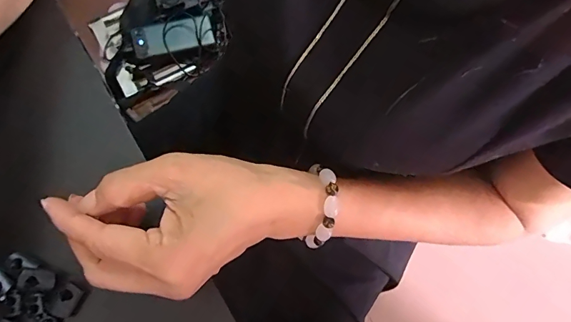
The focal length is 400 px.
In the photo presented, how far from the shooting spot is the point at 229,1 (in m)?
0.25

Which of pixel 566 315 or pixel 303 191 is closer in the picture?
pixel 303 191

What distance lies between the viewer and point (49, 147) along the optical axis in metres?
0.34

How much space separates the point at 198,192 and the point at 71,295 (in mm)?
111

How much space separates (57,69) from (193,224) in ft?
0.72

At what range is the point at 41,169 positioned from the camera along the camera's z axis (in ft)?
1.11

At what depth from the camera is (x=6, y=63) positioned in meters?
0.30

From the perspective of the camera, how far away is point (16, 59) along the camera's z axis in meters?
0.30

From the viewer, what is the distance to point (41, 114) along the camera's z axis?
331mm

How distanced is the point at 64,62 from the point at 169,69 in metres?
0.43

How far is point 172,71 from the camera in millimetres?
760

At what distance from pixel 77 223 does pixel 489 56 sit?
215 mm

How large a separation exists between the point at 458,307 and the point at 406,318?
0.15 meters

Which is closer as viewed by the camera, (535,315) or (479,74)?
(479,74)

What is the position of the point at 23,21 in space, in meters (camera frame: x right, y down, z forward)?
(-0.200, -0.106, 0.302)

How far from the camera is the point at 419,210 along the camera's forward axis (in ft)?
0.94

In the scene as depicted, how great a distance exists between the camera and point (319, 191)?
0.831 ft

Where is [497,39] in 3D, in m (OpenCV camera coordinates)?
(0.089, -0.051, 0.170)

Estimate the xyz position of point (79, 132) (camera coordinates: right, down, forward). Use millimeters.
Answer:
(-191, -26, 366)

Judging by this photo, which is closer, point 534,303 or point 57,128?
point 57,128

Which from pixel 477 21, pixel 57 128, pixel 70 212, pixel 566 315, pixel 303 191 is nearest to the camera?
pixel 477 21

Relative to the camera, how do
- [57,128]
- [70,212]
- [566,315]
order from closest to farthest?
[70,212] < [57,128] < [566,315]

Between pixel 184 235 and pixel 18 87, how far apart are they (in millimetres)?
211
